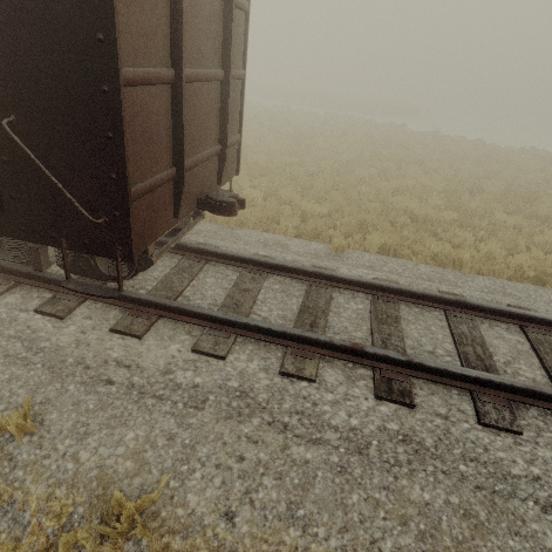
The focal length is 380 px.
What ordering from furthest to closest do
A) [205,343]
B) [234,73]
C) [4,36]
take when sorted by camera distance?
[234,73] > [205,343] > [4,36]

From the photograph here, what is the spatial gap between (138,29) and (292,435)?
3.70 m

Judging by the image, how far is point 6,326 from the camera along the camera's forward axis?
421cm

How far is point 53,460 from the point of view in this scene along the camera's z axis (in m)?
3.14

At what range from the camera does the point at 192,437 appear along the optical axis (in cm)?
343

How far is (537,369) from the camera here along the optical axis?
4.55 meters

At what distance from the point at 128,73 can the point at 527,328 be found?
5589 mm

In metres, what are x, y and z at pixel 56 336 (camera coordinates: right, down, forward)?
(-2.43, 0.67, 4.15)

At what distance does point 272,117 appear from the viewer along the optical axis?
22663 millimetres

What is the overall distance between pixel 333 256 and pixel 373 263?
2.38ft

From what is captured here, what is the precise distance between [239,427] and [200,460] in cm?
46

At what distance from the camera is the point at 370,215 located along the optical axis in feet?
29.3

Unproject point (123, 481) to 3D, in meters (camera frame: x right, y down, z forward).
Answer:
(-1.22, 1.63, 3.07)

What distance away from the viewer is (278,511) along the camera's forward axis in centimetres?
300

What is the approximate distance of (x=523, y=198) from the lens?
12.4 metres

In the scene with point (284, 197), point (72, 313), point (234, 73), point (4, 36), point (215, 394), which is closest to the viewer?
point (4, 36)

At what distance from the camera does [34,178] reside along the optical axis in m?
3.22

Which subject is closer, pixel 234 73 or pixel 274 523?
pixel 274 523

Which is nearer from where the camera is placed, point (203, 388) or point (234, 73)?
point (203, 388)

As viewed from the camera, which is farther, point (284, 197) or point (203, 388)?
point (284, 197)

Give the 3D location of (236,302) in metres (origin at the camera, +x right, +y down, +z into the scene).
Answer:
(-0.53, 0.34, 4.94)
